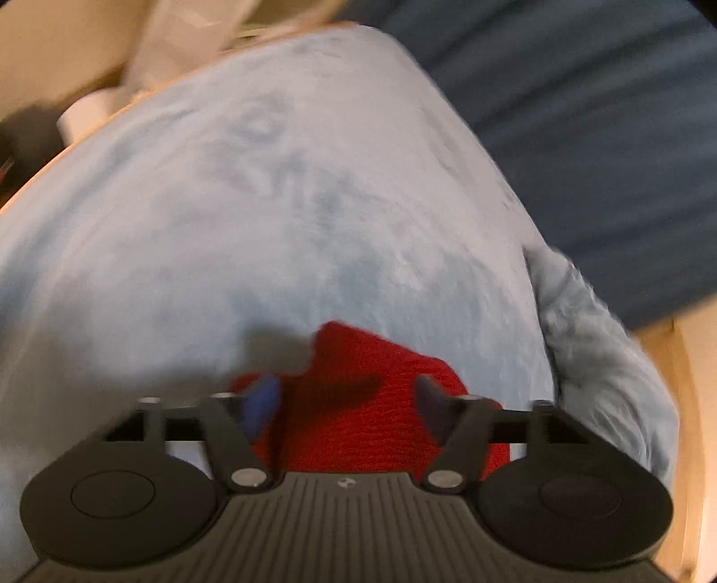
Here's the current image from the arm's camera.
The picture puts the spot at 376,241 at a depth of 39.2 cm.
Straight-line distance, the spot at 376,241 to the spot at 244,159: 18.0 cm.
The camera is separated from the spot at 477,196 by 77.2 cm.
